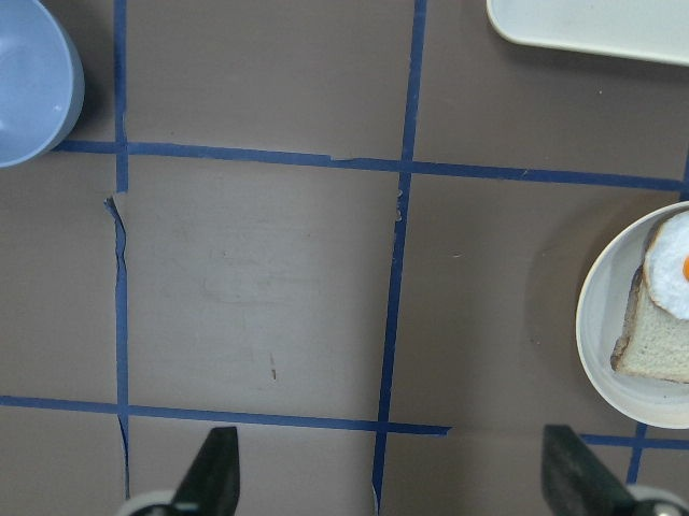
**Do we move right or left to line up with the plate at (654,402)?**
right

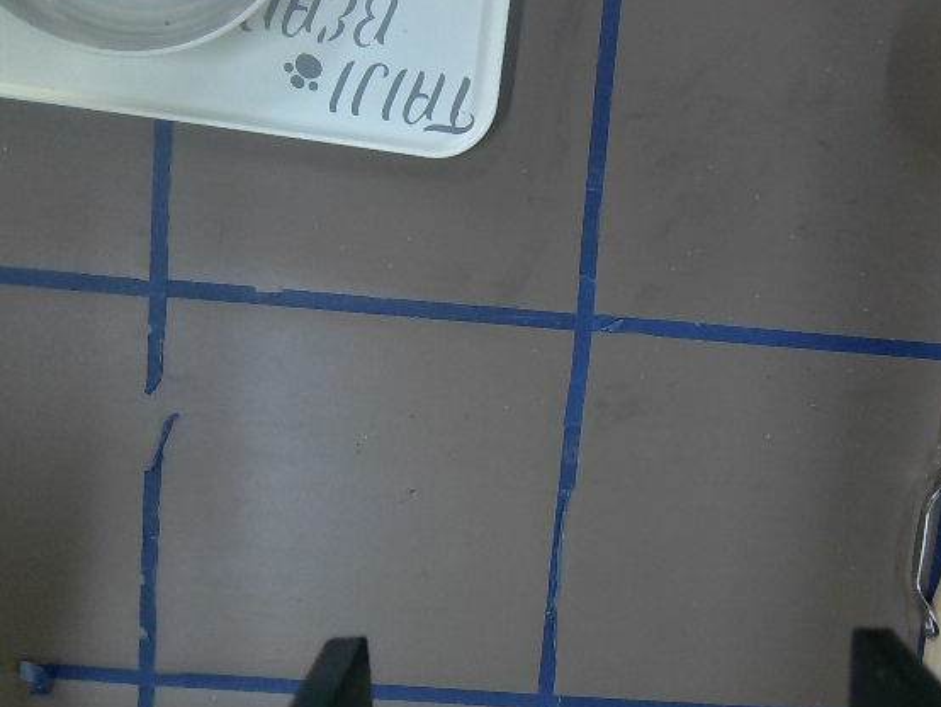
**Do we move right or left to line up with the plate at (92,17)?**
left

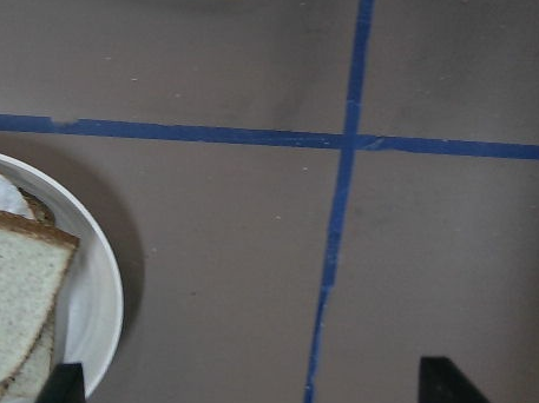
**Do we move right or left to line up with the plate at (91,304)?**
left

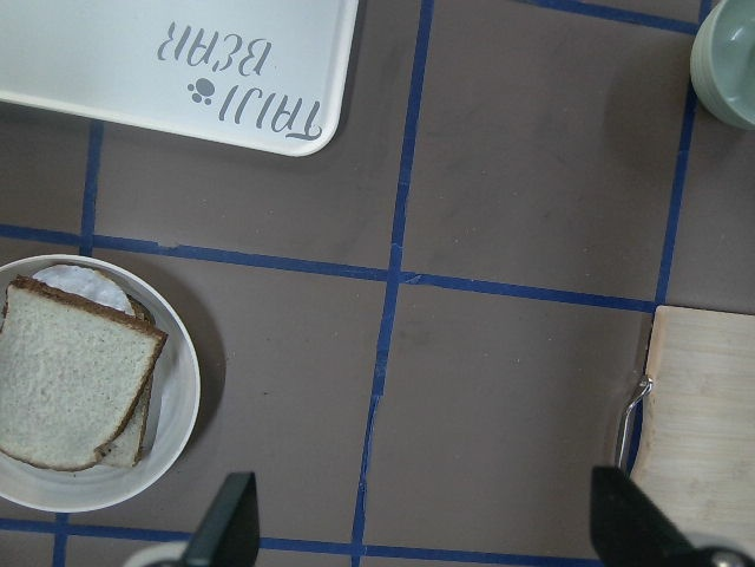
**Do we move right or left to line up with the plate at (98,487)?**
left

